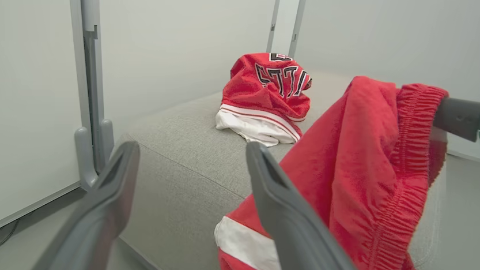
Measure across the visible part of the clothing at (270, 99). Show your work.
Physical size ~ 15.7 cm
Opposite edges: (225, 86), (308, 110)
Apparent size = sqrt((308 - 225)**2 + (110 - 86)**2) = 86 px
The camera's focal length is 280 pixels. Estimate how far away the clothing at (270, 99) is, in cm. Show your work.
Distance from the camera = focal length * physical size / apparent size = 280 * 15.7 / 86 = 51.1 cm
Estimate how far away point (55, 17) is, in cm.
61.2
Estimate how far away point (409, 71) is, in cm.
113.8
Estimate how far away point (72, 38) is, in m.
0.662
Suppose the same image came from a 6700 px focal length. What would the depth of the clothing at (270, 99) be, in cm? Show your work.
Distance from the camera = focal length * physical size / apparent size = 6700 * 15.7 / 86 = 1223.1 cm
